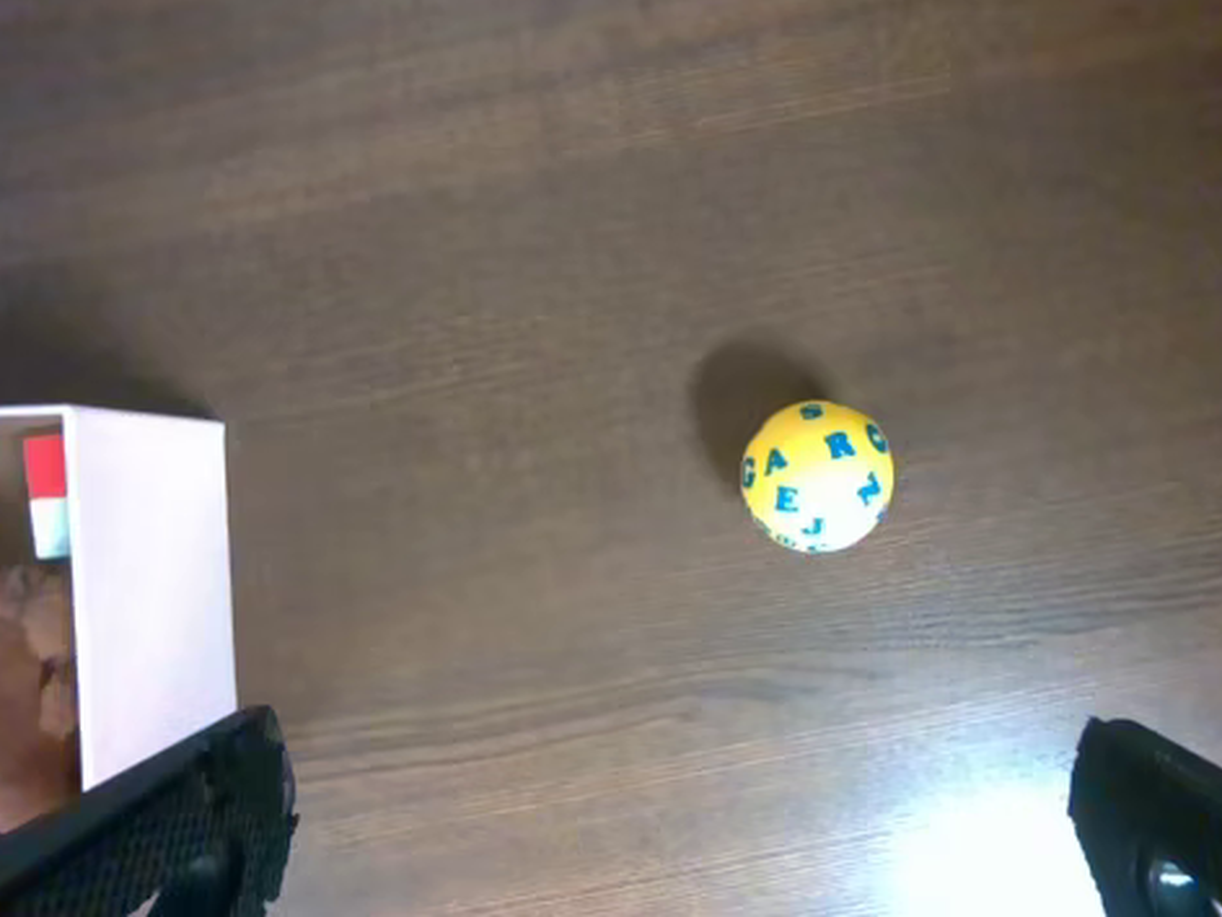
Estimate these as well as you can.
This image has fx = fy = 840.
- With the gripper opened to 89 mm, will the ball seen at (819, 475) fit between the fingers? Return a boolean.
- True
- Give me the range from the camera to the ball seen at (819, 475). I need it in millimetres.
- The camera is 342 mm from the ball seen at (819, 475).
